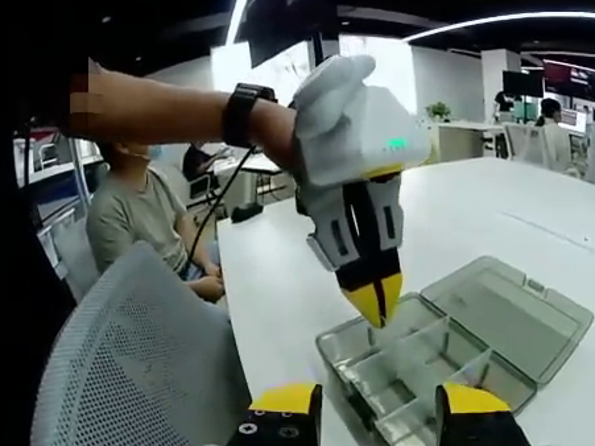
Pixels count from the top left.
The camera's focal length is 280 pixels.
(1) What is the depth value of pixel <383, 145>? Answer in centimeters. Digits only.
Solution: 14
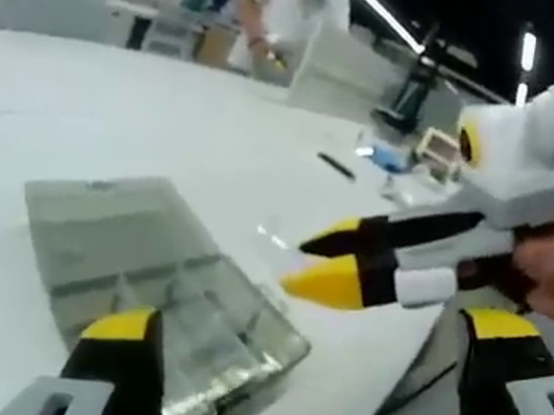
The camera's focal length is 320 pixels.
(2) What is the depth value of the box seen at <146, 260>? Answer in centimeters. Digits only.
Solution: 26
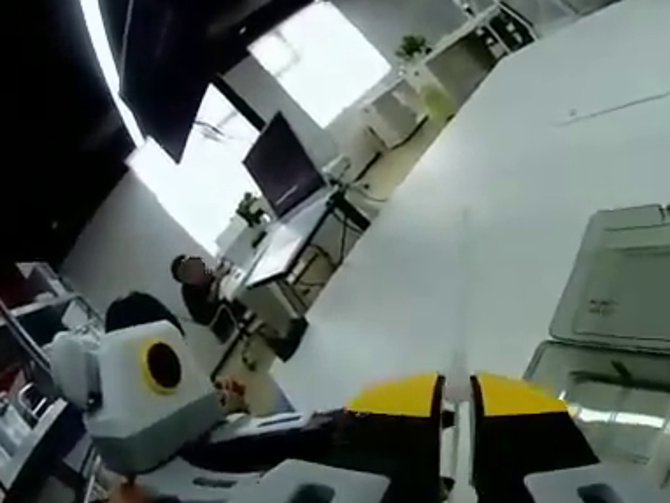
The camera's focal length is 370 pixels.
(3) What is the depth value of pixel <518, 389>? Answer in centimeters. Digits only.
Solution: 9
